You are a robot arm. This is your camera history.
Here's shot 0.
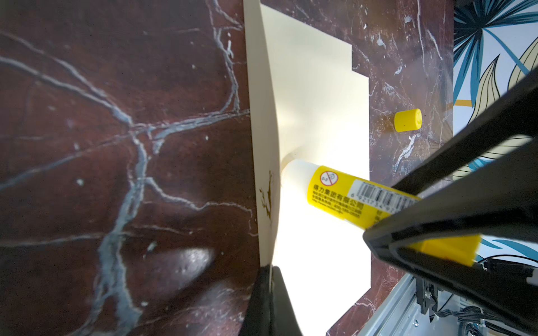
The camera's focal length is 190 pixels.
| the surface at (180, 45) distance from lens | 3.6 in. |
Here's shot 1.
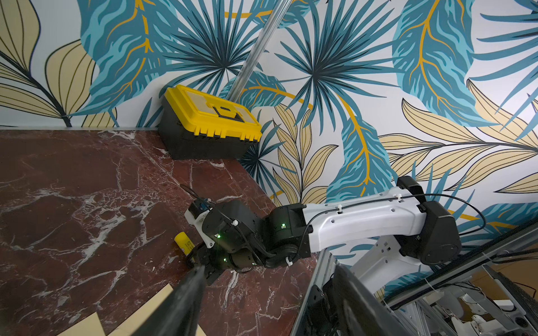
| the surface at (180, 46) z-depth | 22.4 in. |
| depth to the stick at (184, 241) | 17.3 in. |
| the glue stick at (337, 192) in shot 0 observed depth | 4.0 in. |
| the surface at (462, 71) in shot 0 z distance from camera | 21.1 in. |
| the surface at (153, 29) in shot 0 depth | 3.3 in. |
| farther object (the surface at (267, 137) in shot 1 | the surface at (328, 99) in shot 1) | The surface at (267, 137) in shot 1. |
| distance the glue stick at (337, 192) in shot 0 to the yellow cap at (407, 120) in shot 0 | 8.4 in. |
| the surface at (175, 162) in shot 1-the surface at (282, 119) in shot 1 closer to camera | The surface at (175, 162) in shot 1. |
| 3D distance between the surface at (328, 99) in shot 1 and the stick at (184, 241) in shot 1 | 25.1 in. |
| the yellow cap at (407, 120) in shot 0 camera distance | 9.6 in. |
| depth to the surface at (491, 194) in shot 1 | 21.7 in. |
